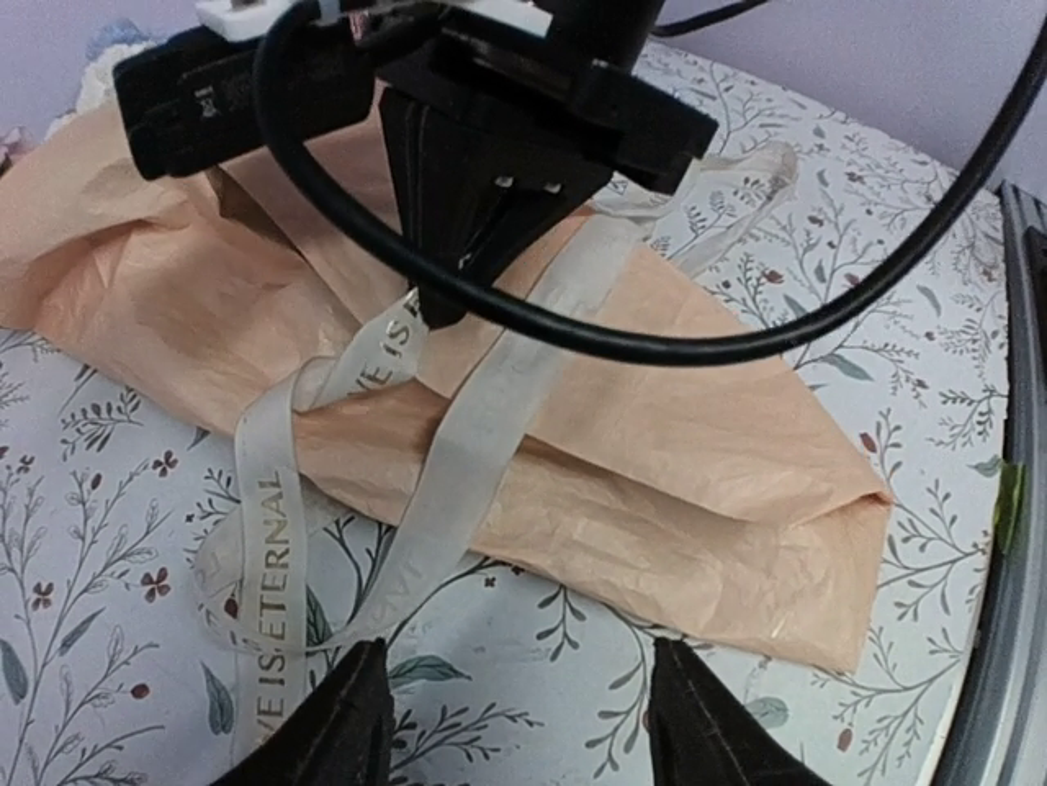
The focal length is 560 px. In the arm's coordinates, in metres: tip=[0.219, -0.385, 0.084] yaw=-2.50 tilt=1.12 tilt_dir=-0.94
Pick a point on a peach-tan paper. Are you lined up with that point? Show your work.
Peach-tan paper: pixel (704, 500)
Where the gripper would land if it went straight down: (514, 708)
Gap right in the image ≈ 0.054 m
Gap up in the image ≈ 0.053 m
Image right, in the arm's axes = (cos(yaw), sin(yaw)) = (cos(-2.50), sin(-2.50)) = (-0.801, -0.598)
Image up, in the arm's axes = (-sin(yaw), cos(yaw)) = (0.598, -0.801)
Move = gap right × image right + gap up × image up = 0.054 × (-0.801, -0.598) + 0.053 × (0.598, -0.801) = (-0.012, -0.075) m
Target = tip + move = (0.219, -0.385) + (-0.012, -0.075) = (0.207, -0.460) m
Distance to move = √((-0.012)² + (-0.075)²) = 0.076 m
Lined up (within 0.02 m)? 0.076 ≥ 0.02, so no
